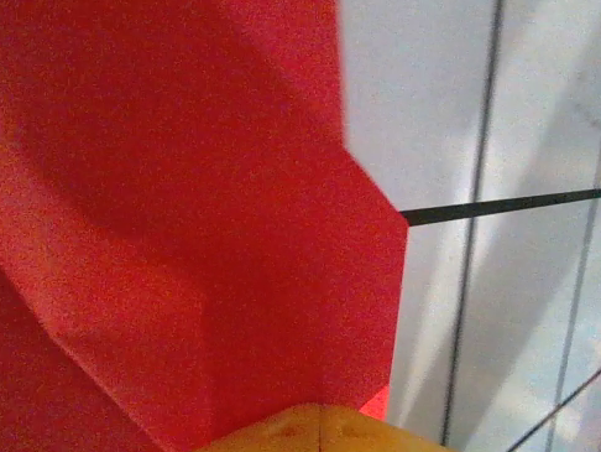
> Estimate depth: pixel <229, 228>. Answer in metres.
About 0.073 m.
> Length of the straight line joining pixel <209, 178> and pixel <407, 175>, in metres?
Best guess: 0.055 m.
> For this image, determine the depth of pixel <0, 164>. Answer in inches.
It's 2.2 in away.
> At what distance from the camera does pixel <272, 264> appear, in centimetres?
7.9 cm or so.
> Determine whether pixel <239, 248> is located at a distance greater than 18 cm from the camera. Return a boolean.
false
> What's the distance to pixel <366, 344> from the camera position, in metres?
It's about 0.099 m away.
